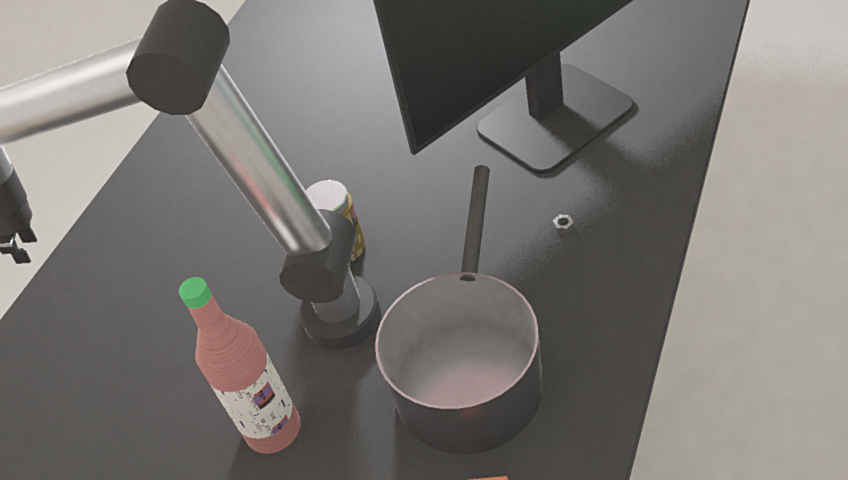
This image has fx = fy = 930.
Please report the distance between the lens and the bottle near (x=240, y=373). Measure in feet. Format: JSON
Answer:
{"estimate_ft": 3.5}
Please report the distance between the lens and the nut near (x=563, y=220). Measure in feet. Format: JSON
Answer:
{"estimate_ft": 4.5}
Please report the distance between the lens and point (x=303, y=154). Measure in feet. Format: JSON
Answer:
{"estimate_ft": 5.2}
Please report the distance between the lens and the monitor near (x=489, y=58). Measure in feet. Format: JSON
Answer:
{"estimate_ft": 4.4}
